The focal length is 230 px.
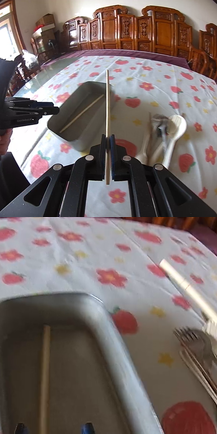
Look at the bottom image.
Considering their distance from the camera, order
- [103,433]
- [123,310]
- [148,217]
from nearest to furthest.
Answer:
[103,433], [123,310], [148,217]

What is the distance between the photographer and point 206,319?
0.40 meters

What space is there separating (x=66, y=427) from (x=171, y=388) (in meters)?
0.14

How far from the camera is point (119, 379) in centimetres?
23.6

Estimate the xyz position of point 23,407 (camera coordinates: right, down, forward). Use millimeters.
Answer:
(-81, 78, 204)

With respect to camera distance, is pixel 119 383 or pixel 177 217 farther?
pixel 177 217

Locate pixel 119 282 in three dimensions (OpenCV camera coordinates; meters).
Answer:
(0.021, -0.073, 0.401)

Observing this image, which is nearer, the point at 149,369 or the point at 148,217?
the point at 149,369

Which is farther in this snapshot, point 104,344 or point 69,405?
point 104,344

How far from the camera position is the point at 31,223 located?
1.725ft

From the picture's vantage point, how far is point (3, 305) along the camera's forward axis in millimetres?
227

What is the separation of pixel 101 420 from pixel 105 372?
0.06 metres

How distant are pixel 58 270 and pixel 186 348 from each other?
0.24 metres

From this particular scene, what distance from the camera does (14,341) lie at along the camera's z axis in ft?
0.84

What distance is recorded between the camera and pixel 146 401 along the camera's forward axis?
18.4 centimetres

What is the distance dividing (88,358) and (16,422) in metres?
0.11

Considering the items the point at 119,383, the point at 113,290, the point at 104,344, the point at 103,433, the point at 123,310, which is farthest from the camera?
the point at 113,290

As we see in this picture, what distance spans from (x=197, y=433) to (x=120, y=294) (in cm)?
23.4

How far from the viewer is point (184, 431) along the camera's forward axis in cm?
23.4

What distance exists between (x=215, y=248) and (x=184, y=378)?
988 mm

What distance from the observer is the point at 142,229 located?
0.65 meters

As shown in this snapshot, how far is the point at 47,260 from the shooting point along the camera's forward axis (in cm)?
40.3

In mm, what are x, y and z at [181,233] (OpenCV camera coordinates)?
(265, -324, 746)
